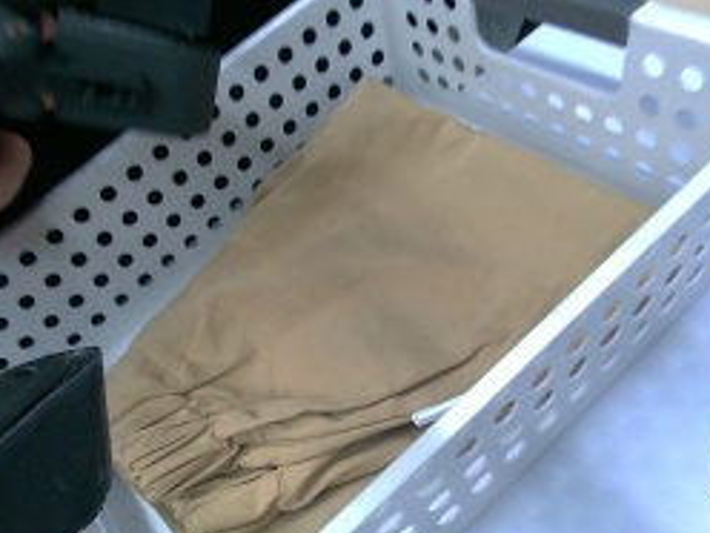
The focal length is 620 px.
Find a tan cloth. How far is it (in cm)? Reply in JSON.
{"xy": [419, 239], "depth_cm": 27.3}
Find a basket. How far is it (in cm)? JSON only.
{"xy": [668, 124], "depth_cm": 22.0}
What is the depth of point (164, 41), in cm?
15.3
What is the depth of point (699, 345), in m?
0.22
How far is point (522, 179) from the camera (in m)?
0.27
